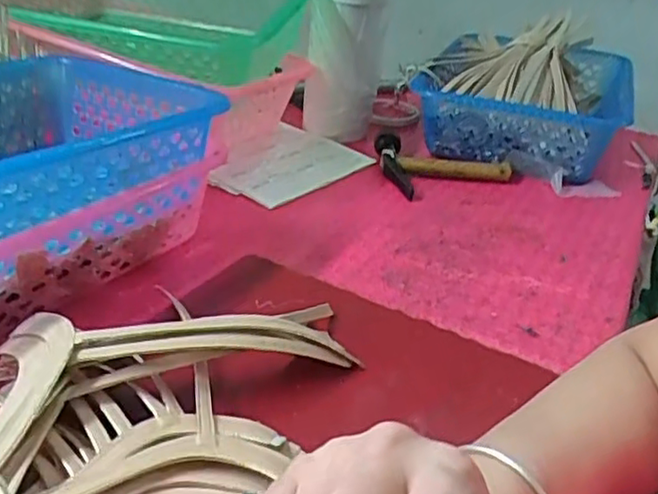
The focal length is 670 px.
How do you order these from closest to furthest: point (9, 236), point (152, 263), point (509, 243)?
point (9, 236) → point (152, 263) → point (509, 243)

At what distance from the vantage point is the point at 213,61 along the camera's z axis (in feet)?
2.13

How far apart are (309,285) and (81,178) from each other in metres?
0.20

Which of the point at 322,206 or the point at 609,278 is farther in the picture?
the point at 322,206

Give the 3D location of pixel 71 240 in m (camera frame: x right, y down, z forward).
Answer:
(-0.192, -0.005, 0.497)

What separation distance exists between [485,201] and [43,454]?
1.755 feet

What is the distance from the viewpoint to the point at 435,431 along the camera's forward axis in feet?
1.43

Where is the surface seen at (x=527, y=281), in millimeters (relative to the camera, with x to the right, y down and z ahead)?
(182, 32, 614)

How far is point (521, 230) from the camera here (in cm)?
68.8

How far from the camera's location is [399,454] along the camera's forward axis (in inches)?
6.94

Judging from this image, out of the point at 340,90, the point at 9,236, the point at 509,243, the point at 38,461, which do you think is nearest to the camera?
the point at 38,461

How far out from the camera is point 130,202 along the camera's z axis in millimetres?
527

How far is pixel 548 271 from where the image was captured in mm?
626

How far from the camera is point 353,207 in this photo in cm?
70.8

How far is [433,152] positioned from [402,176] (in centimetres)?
7.3

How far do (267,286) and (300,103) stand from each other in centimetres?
43.5

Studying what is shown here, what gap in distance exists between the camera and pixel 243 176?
766 millimetres

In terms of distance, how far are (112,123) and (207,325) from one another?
1.096ft

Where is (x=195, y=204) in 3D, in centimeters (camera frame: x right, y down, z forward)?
(-12.3, -3.9, 61.4)

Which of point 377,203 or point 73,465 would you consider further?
point 377,203

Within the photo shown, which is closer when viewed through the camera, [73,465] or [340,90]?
[73,465]

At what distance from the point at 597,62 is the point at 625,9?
0.40 metres

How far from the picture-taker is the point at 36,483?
1.137ft
